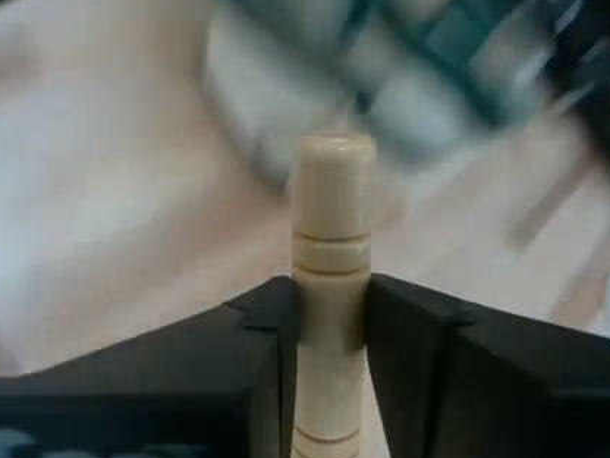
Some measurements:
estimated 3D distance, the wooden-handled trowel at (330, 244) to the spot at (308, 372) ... 1.3 inches.
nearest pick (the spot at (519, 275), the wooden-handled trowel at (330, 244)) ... The wooden-handled trowel at (330, 244).
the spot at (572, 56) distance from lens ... 20.1 inches.
